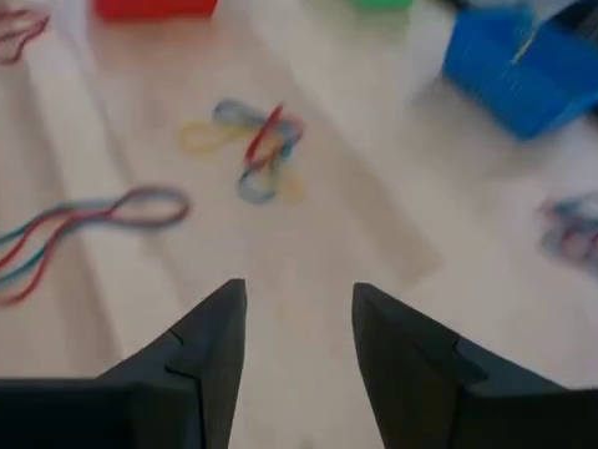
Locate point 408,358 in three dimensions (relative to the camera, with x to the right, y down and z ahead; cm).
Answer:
(2.0, 2.5, 7.6)

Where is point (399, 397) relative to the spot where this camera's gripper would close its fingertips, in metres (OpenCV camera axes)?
(0.018, 0.014, -0.030)

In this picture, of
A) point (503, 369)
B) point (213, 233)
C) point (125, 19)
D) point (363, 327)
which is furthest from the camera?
point (125, 19)

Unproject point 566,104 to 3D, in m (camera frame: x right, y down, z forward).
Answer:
(0.235, -0.106, 0.374)

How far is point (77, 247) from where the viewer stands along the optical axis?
25.2 cm

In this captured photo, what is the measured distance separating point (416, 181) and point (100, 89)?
11.39 inches

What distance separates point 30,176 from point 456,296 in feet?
1.042

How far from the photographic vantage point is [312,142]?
0.359m

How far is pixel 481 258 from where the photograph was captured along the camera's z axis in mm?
322

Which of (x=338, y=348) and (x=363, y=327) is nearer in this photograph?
(x=363, y=327)

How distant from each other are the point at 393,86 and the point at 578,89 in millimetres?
198

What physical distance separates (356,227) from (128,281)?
6.62 inches

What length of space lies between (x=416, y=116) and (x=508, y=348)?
0.770ft

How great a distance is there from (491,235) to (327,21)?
320mm

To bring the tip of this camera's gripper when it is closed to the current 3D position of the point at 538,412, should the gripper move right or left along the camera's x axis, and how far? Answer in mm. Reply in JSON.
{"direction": "right", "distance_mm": 25}

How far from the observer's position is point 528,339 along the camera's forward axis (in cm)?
28.7

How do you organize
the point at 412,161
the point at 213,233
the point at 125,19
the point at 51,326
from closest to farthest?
the point at 51,326 < the point at 213,233 < the point at 412,161 < the point at 125,19

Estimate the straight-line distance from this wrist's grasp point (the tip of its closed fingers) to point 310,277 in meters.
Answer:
0.170

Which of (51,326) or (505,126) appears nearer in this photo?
(51,326)

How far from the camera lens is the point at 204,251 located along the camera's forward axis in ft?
0.891

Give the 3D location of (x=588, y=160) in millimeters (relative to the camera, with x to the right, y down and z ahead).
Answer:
(291, -65, 430)

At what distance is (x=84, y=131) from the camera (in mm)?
311

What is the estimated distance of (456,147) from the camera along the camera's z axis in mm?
397

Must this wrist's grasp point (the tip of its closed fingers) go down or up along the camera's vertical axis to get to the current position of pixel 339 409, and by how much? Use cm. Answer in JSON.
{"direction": "down", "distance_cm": 8.6}

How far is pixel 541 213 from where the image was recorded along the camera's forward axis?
1.202ft

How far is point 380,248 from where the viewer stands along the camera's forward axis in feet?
1.004

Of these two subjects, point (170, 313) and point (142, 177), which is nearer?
point (170, 313)
